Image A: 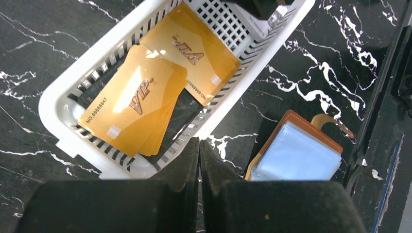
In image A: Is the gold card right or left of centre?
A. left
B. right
A. left
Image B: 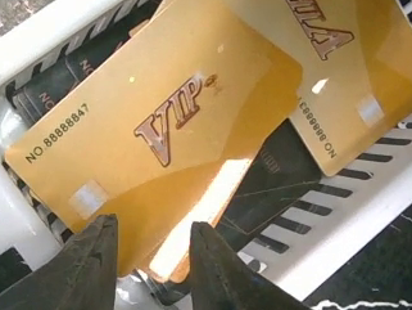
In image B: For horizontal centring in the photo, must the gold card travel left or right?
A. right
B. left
A. right
